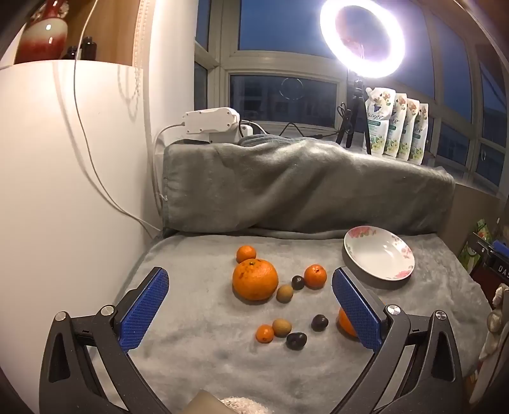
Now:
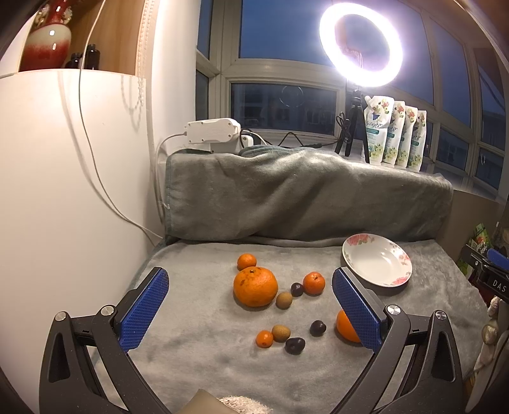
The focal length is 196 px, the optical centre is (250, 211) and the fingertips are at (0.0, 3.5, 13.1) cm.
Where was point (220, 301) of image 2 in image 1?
[219, 293]
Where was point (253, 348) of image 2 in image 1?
[253, 344]
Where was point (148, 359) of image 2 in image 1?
[144, 354]
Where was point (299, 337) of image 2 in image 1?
[300, 332]
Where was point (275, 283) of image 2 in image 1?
[275, 276]
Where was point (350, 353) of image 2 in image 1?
[352, 348]
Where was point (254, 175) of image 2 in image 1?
[253, 165]
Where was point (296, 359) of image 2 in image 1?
[297, 355]
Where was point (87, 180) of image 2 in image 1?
[82, 172]
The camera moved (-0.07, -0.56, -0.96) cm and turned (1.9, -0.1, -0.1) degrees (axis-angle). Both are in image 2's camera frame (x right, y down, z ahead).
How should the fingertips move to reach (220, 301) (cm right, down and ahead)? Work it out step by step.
In image 1: (219, 293)
Lens distortion: small
Corrected for the turn = (219, 293) rotated by (-1.9, 0.1, 0.1) degrees = (219, 301)
Parallax in x = 219 - 220 = -1 px, too small to triangulate
Estimated depth: about 30.2 cm
Right of the camera: about -5.1 cm
Down from the camera: about 15.0 cm
Offset = (right, down, depth) - fingertips = (-5.1, 15.0, 30.2) - (0.0, 3.5, 13.1) = (-5.1, 11.5, 17.1) cm
Between the fingers? no
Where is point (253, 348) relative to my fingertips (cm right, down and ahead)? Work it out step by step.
In image 1: (253, 344)
Lens distortion: too large to triangulate
Estimated depth: about 22.4 cm
Right of the camera: about 0.3 cm
Down from the camera: about 19.1 cm
Offset = (right, down, depth) - fingertips = (0.3, 19.1, 22.4) - (0.0, 3.5, 13.1) = (0.3, 15.6, 9.3) cm
Between the fingers? no
